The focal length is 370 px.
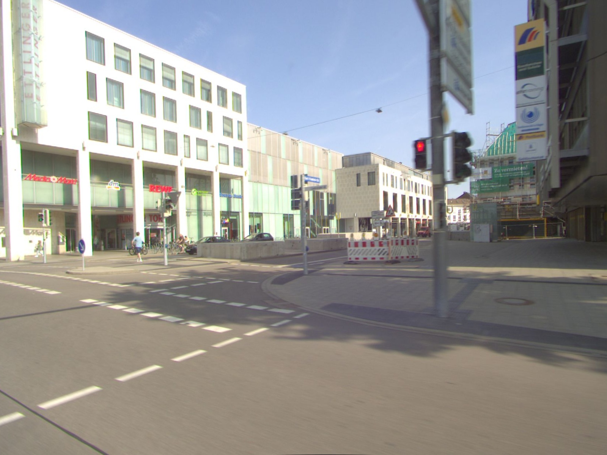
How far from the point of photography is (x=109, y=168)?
4018 cm

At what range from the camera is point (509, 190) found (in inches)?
2292

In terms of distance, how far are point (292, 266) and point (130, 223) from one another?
34519 millimetres

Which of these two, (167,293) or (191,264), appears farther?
(191,264)

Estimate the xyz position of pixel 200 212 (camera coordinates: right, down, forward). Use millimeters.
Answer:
(-13306, -1908, 49392)

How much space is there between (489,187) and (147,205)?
51.0m

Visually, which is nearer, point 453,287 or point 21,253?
point 453,287

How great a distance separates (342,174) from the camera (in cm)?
7668

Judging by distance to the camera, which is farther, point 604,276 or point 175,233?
point 175,233

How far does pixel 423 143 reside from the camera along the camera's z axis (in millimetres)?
6950

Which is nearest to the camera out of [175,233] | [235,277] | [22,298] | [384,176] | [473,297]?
[473,297]

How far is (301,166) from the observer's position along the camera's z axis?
67.9 meters

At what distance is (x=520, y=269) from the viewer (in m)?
12.7

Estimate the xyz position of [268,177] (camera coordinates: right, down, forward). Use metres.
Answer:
(-5.54, -7.72, 60.49)

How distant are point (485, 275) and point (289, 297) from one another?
6.55 metres

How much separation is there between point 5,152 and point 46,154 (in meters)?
4.77

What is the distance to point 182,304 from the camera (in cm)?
870

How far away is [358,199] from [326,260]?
54.8m

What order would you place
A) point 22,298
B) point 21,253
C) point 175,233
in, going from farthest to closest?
point 175,233, point 21,253, point 22,298

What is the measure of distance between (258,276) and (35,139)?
28.6 m

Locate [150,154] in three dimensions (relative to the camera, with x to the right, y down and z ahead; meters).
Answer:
(-16.03, -7.34, 40.21)

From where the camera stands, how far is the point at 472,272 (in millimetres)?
12483

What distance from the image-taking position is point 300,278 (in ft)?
42.2
